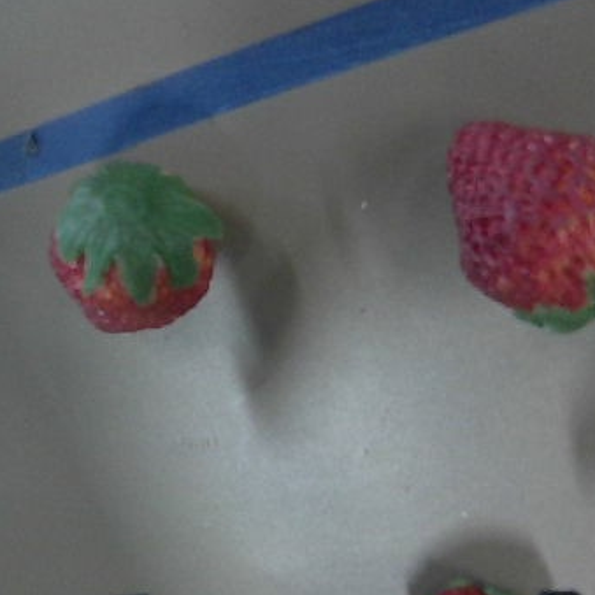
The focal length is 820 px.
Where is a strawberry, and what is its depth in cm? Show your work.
Position in the image: (555, 218)
Edges: (536, 323), (565, 134)
Apparent size = sqrt((565 - 536)**2 + (323 - 134)**2) = 191 px
Real size ~ 3.1 cm
Depth = focal length * real size / apparent size = 820 * 3.1 / 191 = 13.3 cm
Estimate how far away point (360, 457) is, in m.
0.179
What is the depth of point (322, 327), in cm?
17.0
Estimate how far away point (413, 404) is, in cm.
17.2
